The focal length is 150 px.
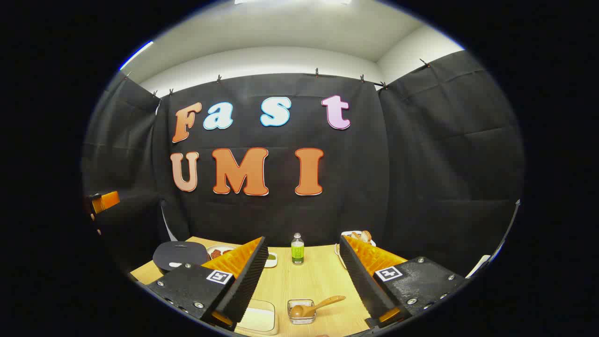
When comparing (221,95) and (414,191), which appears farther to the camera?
(221,95)

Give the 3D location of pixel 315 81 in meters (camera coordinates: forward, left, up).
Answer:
(0.920, -0.106, 0.765)

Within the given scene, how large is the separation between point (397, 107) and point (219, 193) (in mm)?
1445

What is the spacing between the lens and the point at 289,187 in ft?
2.949

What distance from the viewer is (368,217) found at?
926mm

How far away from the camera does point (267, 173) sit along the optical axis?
2.921 ft

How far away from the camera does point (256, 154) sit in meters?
0.881

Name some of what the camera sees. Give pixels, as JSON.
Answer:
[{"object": "small clear container", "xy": [302, 313]}]

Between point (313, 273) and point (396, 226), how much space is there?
26.41 inches

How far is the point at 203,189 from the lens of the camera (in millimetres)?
870

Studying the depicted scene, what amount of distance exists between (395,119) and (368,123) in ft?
0.767

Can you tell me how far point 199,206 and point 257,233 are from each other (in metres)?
0.477

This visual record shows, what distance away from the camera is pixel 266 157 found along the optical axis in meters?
0.889

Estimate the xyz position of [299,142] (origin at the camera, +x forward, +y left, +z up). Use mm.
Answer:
(906, 10, 202)

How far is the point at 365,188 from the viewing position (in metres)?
0.927

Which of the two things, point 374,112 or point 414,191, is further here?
point 374,112

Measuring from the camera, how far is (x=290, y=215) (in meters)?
0.898
